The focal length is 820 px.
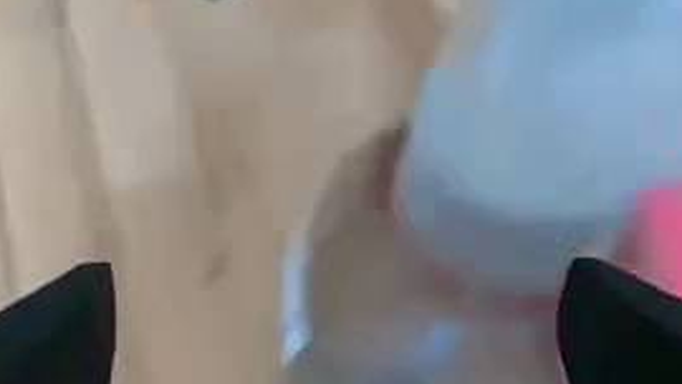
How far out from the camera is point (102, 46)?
1.306ft

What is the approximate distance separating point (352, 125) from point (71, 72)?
0.459 feet

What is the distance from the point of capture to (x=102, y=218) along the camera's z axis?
1.140 feet

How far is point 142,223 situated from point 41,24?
134 millimetres

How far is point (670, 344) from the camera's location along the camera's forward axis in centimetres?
8.5

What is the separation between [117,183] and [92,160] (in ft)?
0.06

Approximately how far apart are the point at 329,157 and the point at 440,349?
0.324 feet

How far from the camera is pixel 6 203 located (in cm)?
35.1

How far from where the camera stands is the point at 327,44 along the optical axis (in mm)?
402

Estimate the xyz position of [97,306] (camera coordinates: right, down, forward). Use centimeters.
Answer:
(-2.7, 1.3, 9.0)

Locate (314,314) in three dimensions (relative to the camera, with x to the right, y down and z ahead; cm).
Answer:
(-1.1, 4.9, 32.8)

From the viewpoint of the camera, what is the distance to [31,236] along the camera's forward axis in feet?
1.12

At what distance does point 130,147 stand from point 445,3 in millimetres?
173

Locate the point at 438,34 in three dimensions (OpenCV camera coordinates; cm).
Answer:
(4.7, -7.8, 40.6)

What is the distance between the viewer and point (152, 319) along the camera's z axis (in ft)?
1.07

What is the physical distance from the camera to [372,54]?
0.40m

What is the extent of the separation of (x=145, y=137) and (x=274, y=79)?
6.7cm

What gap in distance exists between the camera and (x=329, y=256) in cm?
34.1
